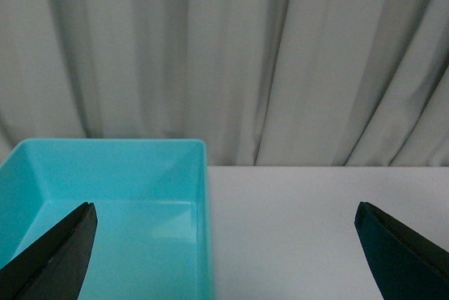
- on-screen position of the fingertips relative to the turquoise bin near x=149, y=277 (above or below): Above.
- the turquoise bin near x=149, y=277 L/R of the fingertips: Left.
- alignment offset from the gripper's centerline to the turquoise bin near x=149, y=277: 5.6 centimeters left and 25.2 centimeters down.
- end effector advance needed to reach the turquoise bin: 15.9 centimeters.
